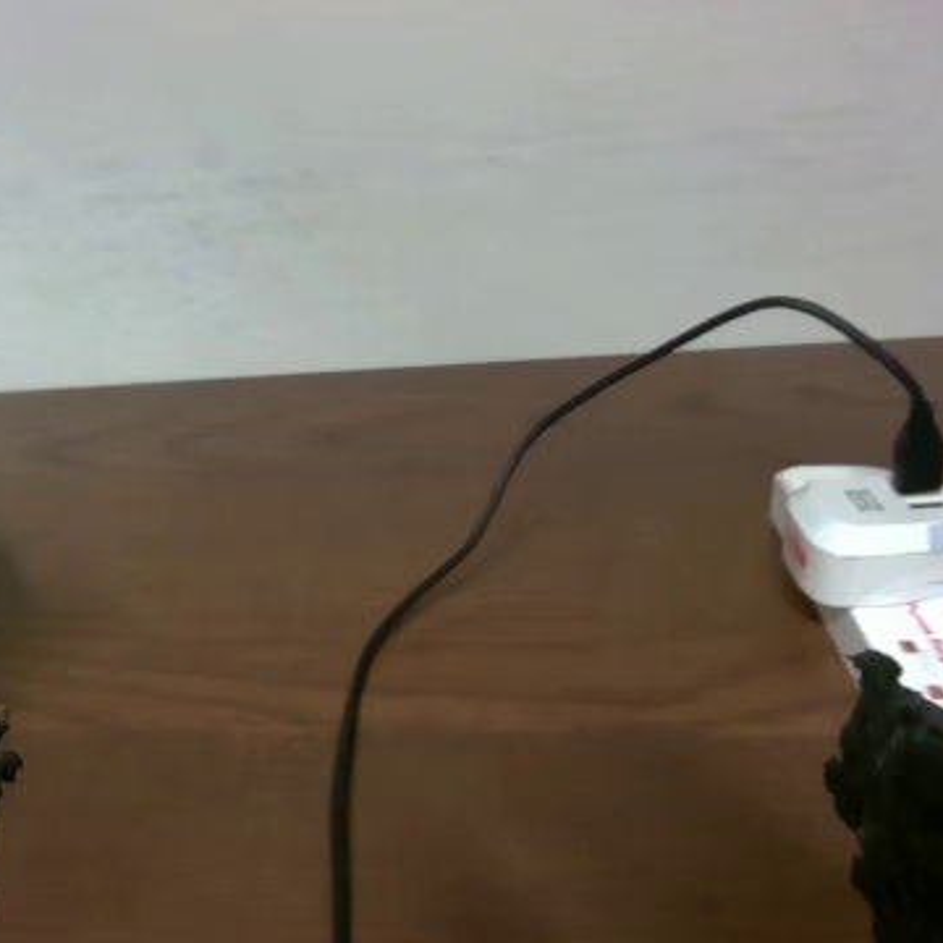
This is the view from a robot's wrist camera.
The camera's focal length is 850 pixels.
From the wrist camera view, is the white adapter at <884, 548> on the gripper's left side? nope
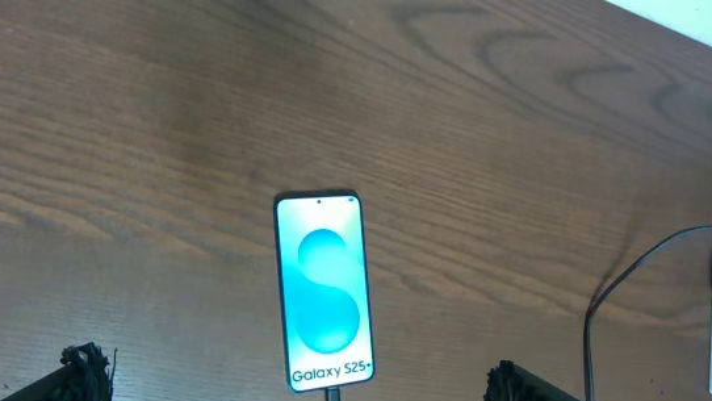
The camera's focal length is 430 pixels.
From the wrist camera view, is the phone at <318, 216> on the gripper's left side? nope
